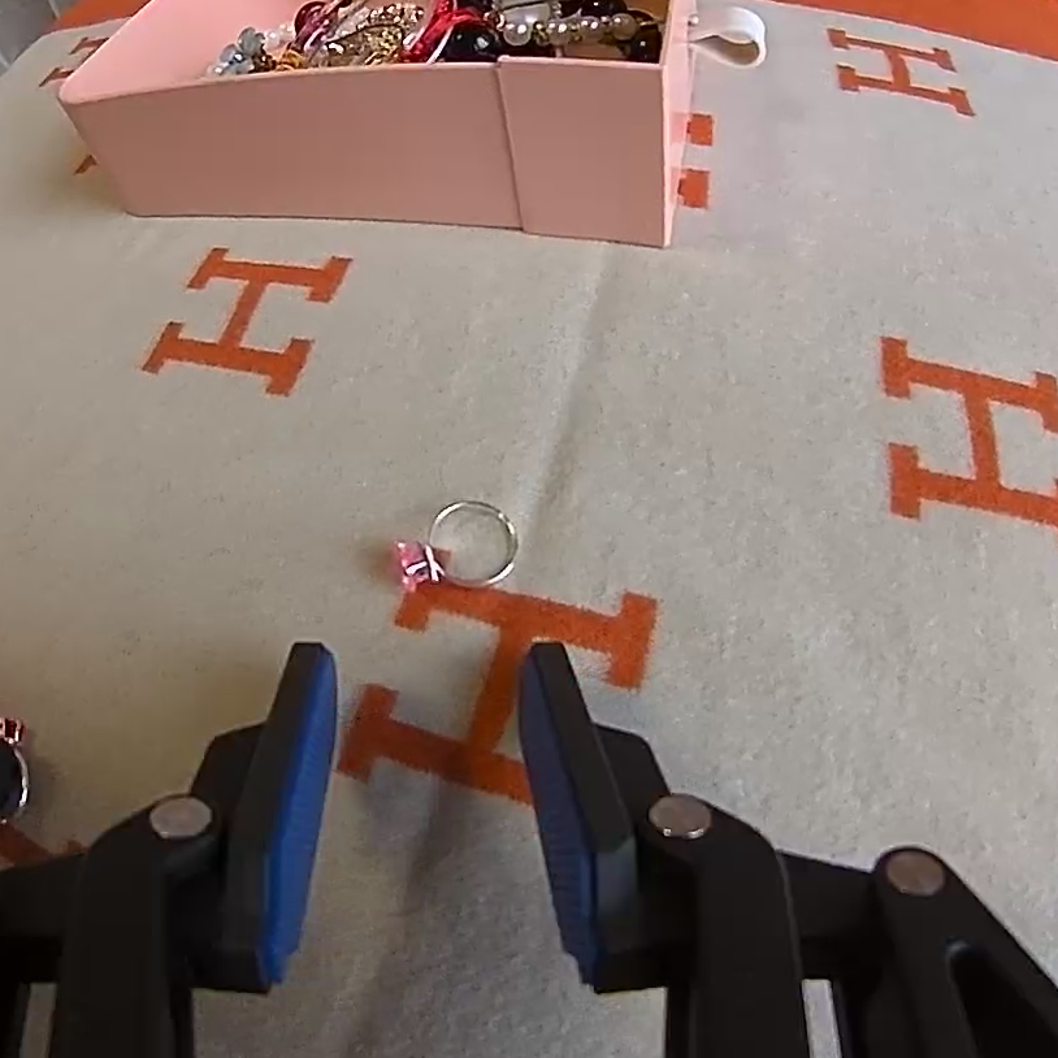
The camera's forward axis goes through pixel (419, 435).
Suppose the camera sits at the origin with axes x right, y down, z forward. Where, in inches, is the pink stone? 0.3, 0.6, 5.8
